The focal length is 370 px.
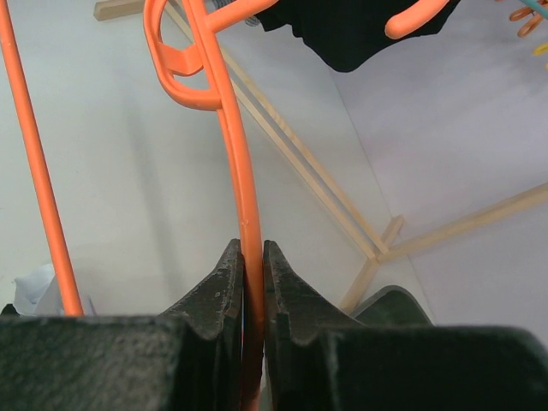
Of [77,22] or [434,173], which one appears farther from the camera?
[434,173]

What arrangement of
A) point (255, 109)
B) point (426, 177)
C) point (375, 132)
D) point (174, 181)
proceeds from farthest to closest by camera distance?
point (375, 132) > point (426, 177) > point (255, 109) > point (174, 181)

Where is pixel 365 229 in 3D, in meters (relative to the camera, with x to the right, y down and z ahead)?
(0.162, 0.042, 0.668)

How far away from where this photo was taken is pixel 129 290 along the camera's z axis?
0.414 m

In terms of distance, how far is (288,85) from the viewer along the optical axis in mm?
743

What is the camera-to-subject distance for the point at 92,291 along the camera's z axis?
1.284 ft

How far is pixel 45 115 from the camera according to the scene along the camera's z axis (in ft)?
1.450

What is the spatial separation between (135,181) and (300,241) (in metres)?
0.264

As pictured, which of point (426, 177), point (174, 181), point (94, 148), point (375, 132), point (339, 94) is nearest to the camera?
point (94, 148)

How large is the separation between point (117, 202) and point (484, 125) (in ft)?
1.927

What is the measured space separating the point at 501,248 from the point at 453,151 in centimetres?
18.3

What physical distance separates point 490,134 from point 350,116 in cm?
28.9

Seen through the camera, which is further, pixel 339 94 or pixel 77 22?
pixel 339 94

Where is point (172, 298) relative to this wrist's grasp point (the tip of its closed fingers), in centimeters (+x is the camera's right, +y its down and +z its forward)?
(-11.4, 9.5, 28.9)

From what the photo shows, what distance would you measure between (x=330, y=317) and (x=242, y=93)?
61.6 cm

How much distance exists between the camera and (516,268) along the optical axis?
1.974ft

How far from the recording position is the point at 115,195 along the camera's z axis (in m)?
0.449

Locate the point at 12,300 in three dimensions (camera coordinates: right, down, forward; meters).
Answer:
(-0.255, 0.092, 0.346)

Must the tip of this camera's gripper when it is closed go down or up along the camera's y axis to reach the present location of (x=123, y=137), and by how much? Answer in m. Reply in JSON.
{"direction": "up", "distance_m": 0.109}

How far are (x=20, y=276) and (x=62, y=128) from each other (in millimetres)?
191

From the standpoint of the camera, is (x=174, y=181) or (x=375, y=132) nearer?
(x=174, y=181)

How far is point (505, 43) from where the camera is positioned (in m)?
0.597

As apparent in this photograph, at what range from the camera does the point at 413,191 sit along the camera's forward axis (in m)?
0.728

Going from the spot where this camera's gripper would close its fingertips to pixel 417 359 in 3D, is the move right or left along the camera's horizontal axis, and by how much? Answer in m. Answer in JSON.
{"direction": "right", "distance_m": 0.021}

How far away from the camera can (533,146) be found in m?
0.579

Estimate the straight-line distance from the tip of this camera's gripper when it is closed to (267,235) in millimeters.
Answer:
409

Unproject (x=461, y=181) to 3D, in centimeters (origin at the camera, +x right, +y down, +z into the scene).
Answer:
(33.0, -4.3, 66.0)
